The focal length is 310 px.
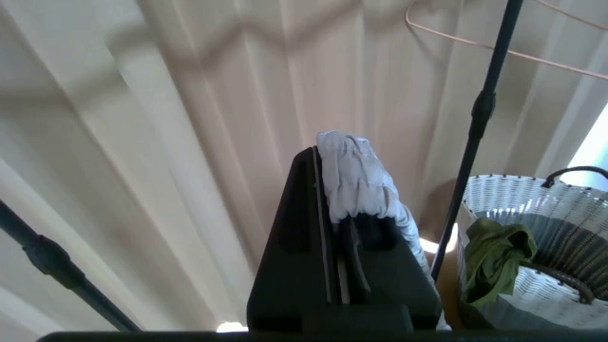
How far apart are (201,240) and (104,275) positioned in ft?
0.685

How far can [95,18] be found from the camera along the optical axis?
0.361 m

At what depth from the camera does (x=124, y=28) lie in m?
0.373

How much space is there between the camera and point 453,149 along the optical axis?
880 millimetres

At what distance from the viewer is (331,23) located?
0.535 metres

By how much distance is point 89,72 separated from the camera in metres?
0.473

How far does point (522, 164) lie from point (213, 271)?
1081 millimetres

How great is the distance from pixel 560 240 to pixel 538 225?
7.4 centimetres

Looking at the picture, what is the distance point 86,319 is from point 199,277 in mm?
273

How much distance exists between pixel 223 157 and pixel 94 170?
0.236m

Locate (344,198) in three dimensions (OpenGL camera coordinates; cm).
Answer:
(1.4, -0.8, -9.6)

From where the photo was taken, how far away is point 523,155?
1.037 metres

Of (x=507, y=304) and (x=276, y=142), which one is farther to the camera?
(x=507, y=304)

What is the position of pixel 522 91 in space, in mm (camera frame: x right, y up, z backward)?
(611, 216, -833)

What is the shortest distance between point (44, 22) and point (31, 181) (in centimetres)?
23.6

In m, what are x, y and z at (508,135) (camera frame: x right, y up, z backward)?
(0.641, 0.109, -0.935)

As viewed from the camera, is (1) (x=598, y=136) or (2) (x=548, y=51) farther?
(1) (x=598, y=136)

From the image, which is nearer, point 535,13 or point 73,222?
point 73,222

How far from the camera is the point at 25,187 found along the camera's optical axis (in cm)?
47.3

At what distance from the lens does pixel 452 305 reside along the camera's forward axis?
102.3cm

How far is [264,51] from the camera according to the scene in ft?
1.684

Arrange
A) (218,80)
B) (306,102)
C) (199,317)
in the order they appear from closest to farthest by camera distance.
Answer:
(218,80) → (306,102) → (199,317)

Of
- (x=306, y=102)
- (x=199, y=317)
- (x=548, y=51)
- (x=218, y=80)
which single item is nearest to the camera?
(x=218, y=80)
